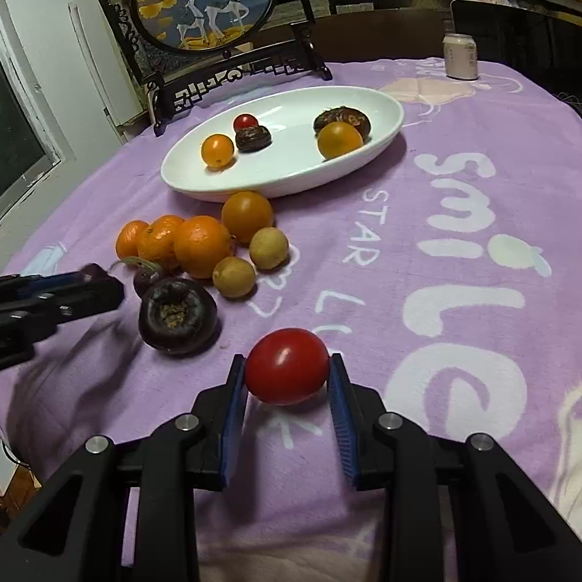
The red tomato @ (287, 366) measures 1.2 in across.
